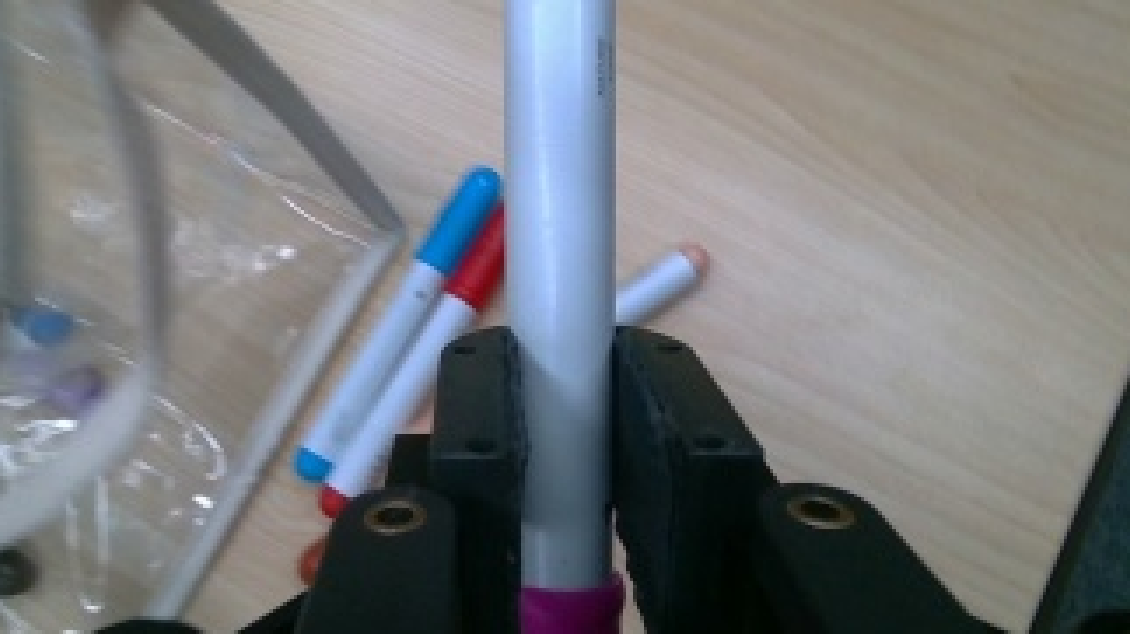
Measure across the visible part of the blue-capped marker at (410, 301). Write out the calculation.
Physical span ~ 13.3 cm
Endpoints: (305, 473), (492, 169)
Span in pixels = sqrt((492 - 305)**2 + (473 - 169)**2) = 357 px
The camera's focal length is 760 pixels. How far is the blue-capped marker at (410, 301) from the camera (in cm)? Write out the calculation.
Distance = focal length * physical span / span in pixels = 760 * 13.3 / 357 = 28.3 cm
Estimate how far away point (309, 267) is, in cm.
30.3
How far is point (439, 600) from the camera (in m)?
0.061
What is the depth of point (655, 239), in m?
0.299
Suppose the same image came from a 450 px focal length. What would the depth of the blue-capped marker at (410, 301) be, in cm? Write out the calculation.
Distance = focal length * physical span / span in pixels = 450 * 13.3 / 357 = 16.8 cm
